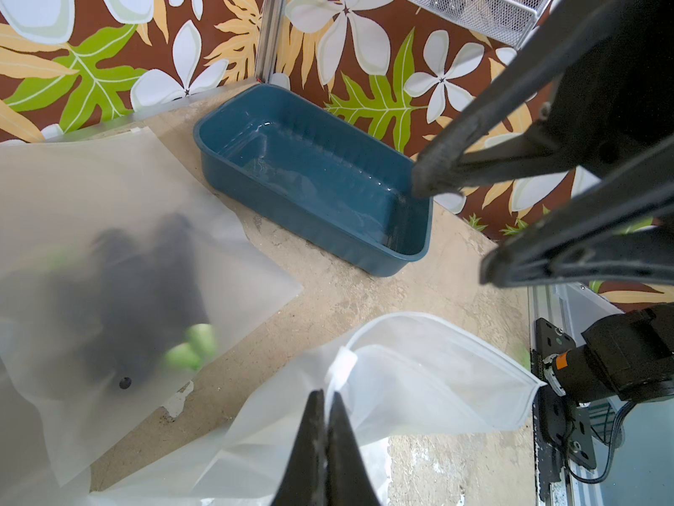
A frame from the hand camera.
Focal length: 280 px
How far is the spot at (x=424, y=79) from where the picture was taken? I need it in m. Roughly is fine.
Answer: 0.56
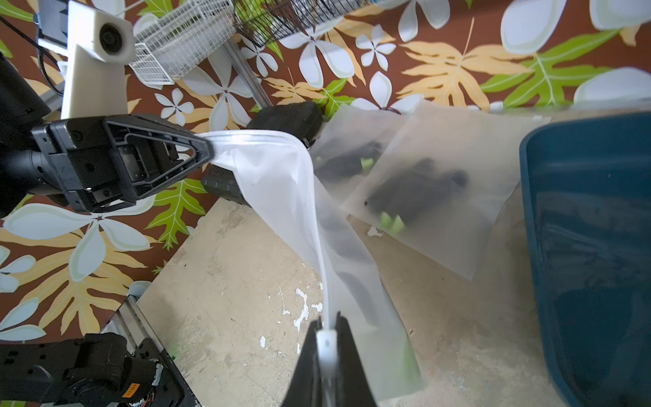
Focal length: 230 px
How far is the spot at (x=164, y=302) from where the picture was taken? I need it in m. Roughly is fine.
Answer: 0.58
